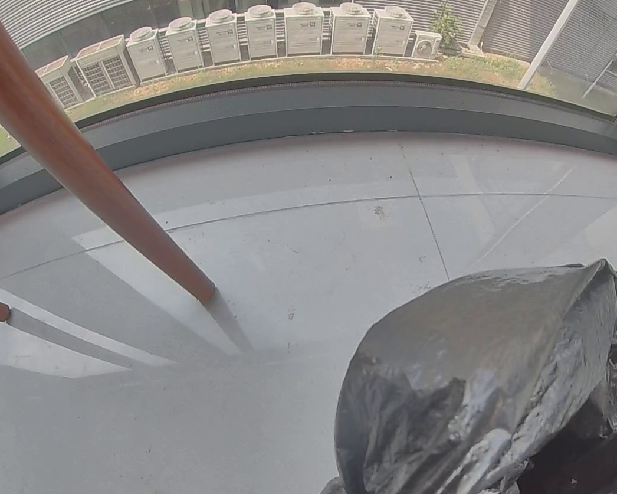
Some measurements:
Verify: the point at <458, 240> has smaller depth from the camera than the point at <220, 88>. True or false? true
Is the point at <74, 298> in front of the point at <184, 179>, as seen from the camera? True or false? true
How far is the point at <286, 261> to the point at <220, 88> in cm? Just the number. 32.2
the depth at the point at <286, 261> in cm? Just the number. 39.5
